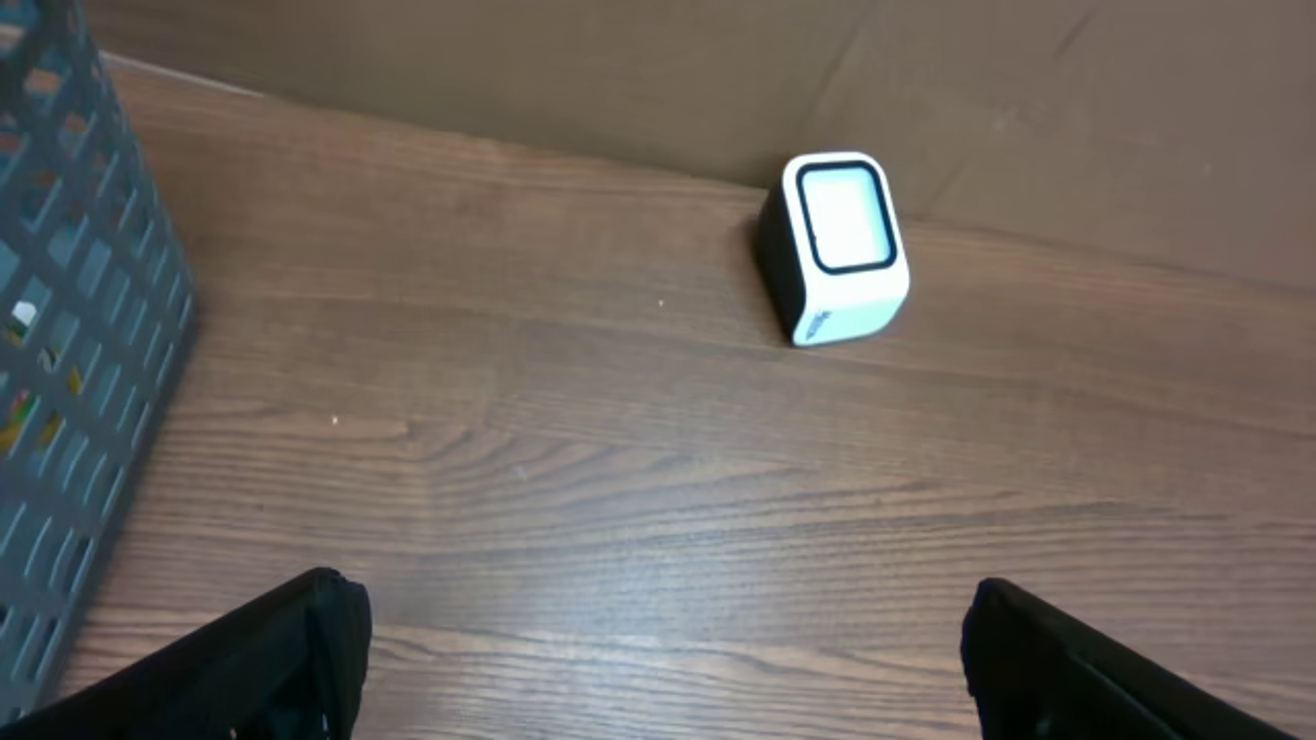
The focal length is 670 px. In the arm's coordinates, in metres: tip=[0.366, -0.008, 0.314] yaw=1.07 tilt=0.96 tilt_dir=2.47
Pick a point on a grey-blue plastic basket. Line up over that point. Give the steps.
Grey-blue plastic basket: at (97, 321)
Spot straight below the gripper: (523, 694)
Error right in the picture ≈ -0.207 m
Error up in the picture ≈ 0.140 m
Picture right, in the arm's axes = (cos(yaw), sin(yaw)) = (cos(1.07), sin(1.07)) = (0.480, 0.877)
Picture up, in the arm's axes = (-sin(yaw), cos(yaw)) = (-0.877, 0.480)
Move = error right · picture right + error up · picture up = -0.207 · (0.480, 0.877) + 0.140 · (-0.877, 0.480) = (-0.222, -0.114) m
New position = tip + move = (0.366, -0.008) + (-0.222, -0.114) = (0.144, -0.122) m
Length of the move = √((-0.222)² + (-0.114)²) = 0.250 m
Already lined up (within 0.02 m)? 0.250 ≥ 0.02, so no
